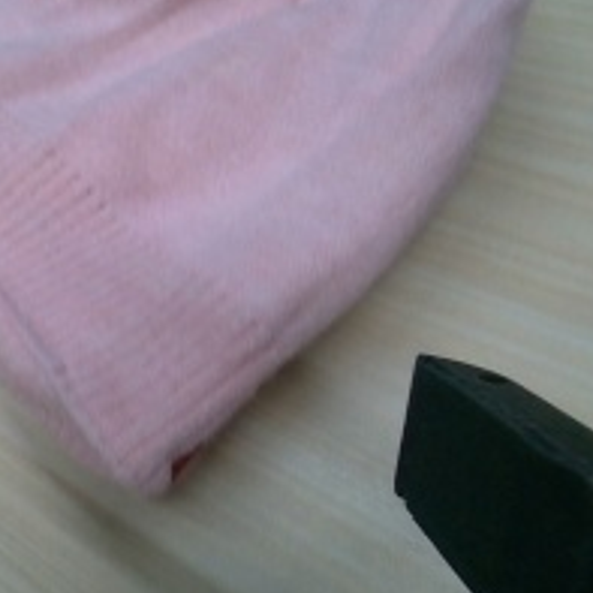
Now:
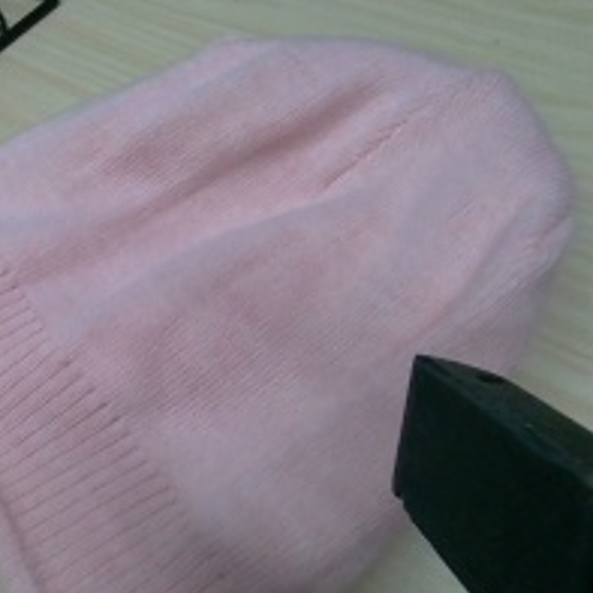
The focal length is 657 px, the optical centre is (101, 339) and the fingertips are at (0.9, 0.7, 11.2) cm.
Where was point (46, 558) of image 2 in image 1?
[42, 320]
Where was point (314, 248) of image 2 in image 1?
[289, 38]
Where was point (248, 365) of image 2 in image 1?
[231, 143]
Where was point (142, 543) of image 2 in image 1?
[139, 294]
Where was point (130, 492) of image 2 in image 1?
[123, 261]
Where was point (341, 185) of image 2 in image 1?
out of view
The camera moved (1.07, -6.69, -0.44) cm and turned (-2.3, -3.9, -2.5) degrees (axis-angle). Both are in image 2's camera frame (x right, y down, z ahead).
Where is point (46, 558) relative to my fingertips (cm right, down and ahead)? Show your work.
Same point in image 1: (42, 320)
Lens distortion: small
Corrected for the turn = (42, 320) rotated by (2.3, 3.9, 2.5) degrees = (88, 292)
Disparity in y = 292 - 558 = -266 px
Pixels from centre = 292 - 339 = -47 px
Depth = (focal length · move down - pixels from centre · move ahead) / disparity = (657 · (-6.69) - (-47) · (-0.44)) / (-266) = (-4395.33 - 20.68) / (-266) = -4416.01 / (-266) = 16.6 cm
Right of the camera = (x - centre x) · depth / focal length = (46 - 101) · 16.6 / 657 = -1.4 cm
Down from the camera = (y - centre y) · depth / focal length = (558 - 339) · 16.6 / 657 = 5.5 cm
Offset = (right, down, depth) - fingertips = (-1.4, 5.5, 16.6) - (0.9, 0.7, 11.2) = (-2.3, 4.8, 5.4) cm
Between the fingers? no
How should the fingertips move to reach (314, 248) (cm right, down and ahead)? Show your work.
Same point in image 1: (289, 38)
Lens distortion: small
Corrected for the turn = (289, 38) rotated by (2.3, 3.9, 2.5) degrees = (357, 8)
Disparity in y = 8 - 248 = -240 px
Pixels from centre = 8 - 339 = -331 px
Depth = (focal length · move down - pixels from centre · move ahead) / disparity = (657 · (-6.69) - (-331) · (-0.44)) / (-240) = (-4395.33 - 145.64) / (-240) = -4540.97 / (-240) = 18.9 cm
Right of the camera = (x - centre x) · depth / focal length = (314 - 101) · 18.9 / 657 = 6.1 cm
Down from the camera = (y - centre y) · depth / focal length = (248 - 339) · 18.9 / 657 = -2.6 cm
Offset = (right, down, depth) - fingertips = (6.1, -2.6, 18.9) - (0.9, 0.7, 11.2) = (5.2, -3.3, 7.7) cm
Between the fingers? no
